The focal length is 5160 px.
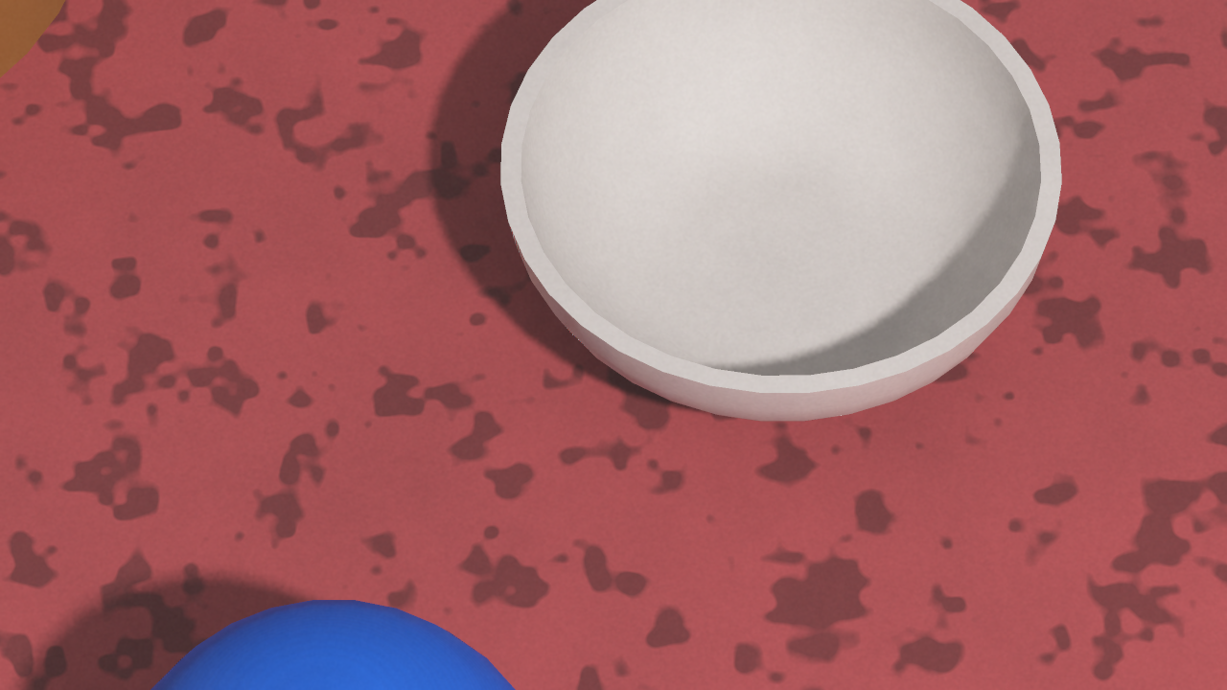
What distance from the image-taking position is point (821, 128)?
0.787 meters

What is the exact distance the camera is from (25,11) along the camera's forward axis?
31.39 inches

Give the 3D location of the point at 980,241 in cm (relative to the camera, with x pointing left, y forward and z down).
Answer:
(-5.5, 76.8, -1.5)

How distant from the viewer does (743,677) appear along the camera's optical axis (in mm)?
737

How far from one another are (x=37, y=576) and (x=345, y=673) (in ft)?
0.311

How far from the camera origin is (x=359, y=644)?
67.2 cm

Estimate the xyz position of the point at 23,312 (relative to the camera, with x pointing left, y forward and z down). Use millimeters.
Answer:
(89, 775, -5)

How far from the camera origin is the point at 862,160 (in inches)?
30.88

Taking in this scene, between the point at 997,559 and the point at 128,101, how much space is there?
15.6 centimetres

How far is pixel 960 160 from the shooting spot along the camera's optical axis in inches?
30.56

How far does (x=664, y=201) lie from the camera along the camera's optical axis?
78.1 cm

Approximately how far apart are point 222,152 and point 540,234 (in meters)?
0.061

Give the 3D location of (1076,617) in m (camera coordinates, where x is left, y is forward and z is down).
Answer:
(-0.067, 0.742, 0.039)

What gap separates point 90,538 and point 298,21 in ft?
0.328

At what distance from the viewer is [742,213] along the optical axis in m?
0.780

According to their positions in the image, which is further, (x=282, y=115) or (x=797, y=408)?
(x=282, y=115)

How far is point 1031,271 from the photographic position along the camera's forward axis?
743mm

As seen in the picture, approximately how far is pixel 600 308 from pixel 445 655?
3.92 inches

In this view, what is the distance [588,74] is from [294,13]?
58mm
